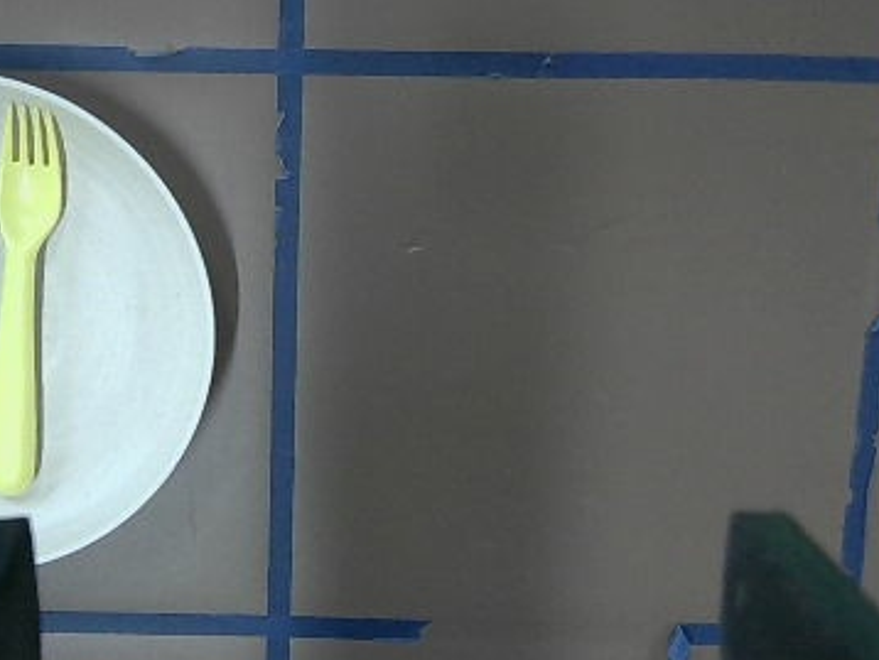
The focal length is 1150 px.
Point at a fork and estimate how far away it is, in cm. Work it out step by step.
Pixel: (33, 138)
Edge pixels: (12, 494), (36, 107)
Size in pixels = sqrt((36 - 12)**2 + (494 - 107)**2) = 388 px
True size ~ 15.6 cm
Distance from the camera = focal length * true size / size in pixels = 1150 * 15.6 / 388 = 46.2 cm
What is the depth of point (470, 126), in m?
0.450
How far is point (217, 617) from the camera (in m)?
0.490
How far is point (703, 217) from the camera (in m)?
0.456
